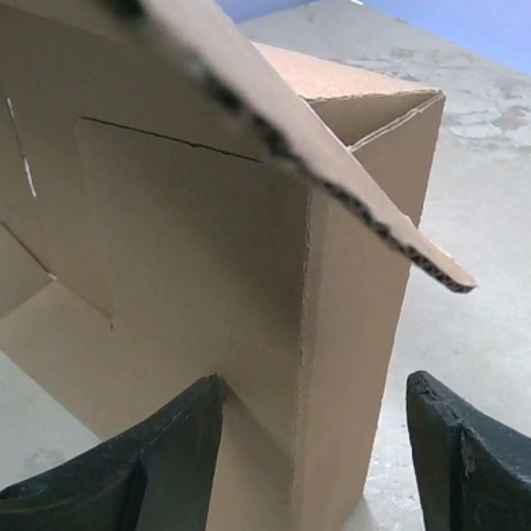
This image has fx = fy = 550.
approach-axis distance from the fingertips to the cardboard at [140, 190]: 3.5 cm
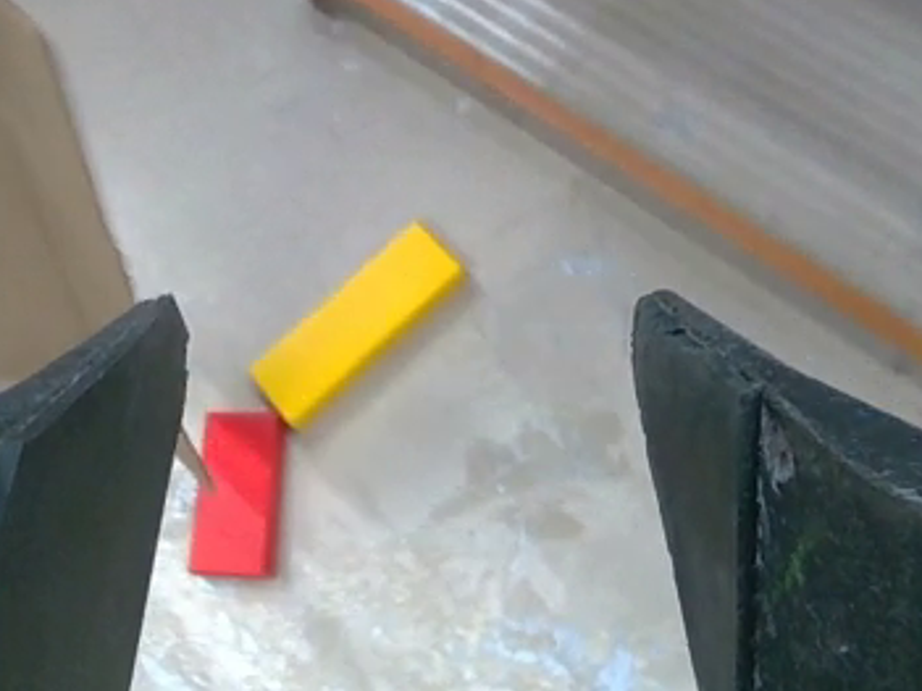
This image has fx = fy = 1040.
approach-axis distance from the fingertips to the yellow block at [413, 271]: 14.7 cm
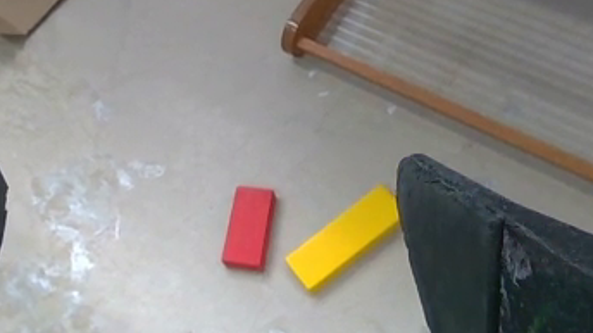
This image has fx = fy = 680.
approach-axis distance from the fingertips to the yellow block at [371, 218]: 14.4 cm
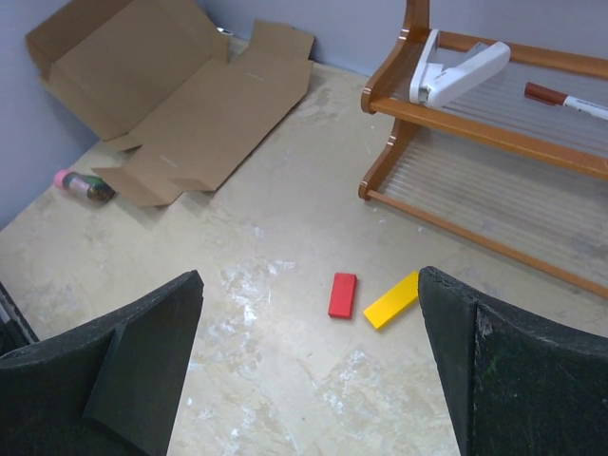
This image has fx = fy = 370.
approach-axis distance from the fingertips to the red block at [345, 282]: 17.6 cm
